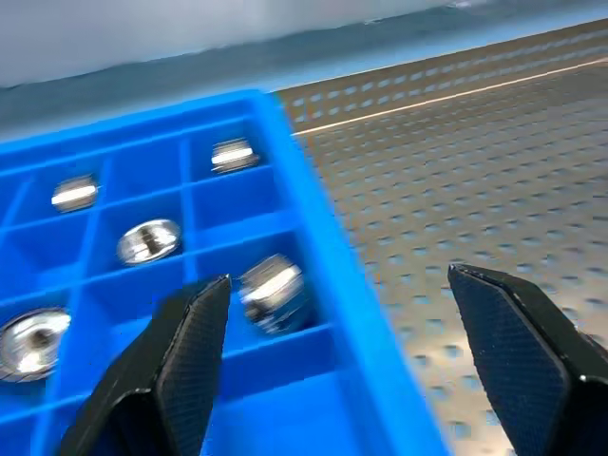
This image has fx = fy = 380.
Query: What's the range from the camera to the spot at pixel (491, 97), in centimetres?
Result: 48.2 centimetres or so.
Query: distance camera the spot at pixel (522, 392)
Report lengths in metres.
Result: Somewhere near 0.072 metres.
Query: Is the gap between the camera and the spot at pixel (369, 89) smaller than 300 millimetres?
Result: No.
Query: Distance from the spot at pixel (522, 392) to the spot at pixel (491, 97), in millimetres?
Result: Estimated: 500 millimetres.
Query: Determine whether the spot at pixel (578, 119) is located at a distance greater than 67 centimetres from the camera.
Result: No.
